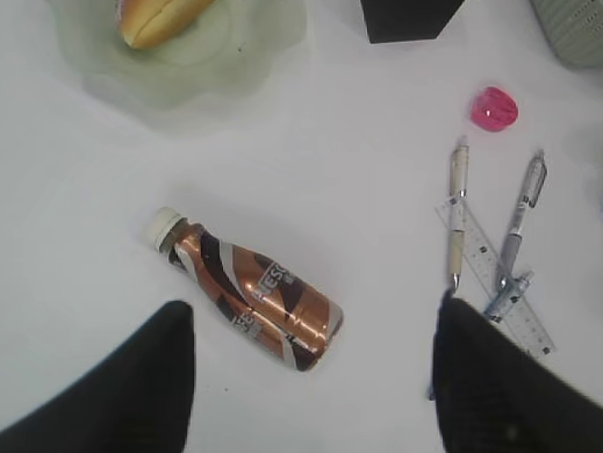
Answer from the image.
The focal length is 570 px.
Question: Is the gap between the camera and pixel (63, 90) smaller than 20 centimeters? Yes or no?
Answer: no

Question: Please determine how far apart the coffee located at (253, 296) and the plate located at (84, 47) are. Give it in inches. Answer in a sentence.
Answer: A straight line from the coffee located at (253, 296) to the plate located at (84, 47) would be 9.7 inches long.

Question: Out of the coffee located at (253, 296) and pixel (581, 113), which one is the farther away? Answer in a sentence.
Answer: Of the coffee located at (253, 296) and pixel (581, 113), the one sitting further away is pixel (581, 113).

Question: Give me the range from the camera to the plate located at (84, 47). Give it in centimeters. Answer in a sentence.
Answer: From where the picture was taken, the plate located at (84, 47) is about 46.0 centimeters away.

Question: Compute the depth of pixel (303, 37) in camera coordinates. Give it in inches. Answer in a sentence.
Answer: The estimated depth of pixel (303, 37) from the camera is 21.1 inches.

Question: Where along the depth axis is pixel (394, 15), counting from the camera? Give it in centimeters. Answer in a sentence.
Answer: In camera coordinates, pixel (394, 15) has a depth of 50.5 centimeters.

